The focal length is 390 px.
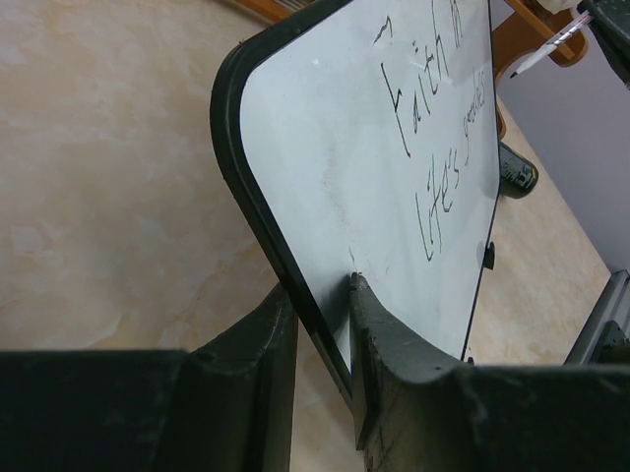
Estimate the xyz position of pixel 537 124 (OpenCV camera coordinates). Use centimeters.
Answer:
(43.7, -22.6, 76.4)

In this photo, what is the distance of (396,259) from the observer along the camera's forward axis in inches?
7.45

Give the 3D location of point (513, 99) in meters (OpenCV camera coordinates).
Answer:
(0.397, -0.281, 0.782)

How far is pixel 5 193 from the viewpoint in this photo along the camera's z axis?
209 mm

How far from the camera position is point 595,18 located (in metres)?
0.337

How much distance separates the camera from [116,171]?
0.817 ft

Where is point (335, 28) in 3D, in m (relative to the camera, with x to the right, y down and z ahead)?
(0.005, -0.075, 0.136)

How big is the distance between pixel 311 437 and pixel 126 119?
0.829 ft

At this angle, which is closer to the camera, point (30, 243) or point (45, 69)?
point (30, 243)

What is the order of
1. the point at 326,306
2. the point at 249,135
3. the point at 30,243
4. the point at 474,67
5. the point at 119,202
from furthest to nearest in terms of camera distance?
the point at 474,67, the point at 119,202, the point at 30,243, the point at 326,306, the point at 249,135

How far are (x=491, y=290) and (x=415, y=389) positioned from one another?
1.476 feet

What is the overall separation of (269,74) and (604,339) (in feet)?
2.075

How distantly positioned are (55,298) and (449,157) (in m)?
0.258

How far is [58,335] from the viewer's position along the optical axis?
197mm

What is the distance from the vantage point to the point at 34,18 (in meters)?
0.261

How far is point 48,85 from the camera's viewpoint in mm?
247

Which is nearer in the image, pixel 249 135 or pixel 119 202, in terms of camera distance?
pixel 249 135

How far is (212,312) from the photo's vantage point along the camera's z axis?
0.248 m

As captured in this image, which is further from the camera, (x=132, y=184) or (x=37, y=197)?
(x=132, y=184)

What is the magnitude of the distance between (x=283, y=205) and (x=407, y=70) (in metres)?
0.125

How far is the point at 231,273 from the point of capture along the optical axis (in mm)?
267

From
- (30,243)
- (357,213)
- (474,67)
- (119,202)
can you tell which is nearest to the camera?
(357,213)

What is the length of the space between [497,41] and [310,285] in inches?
24.78
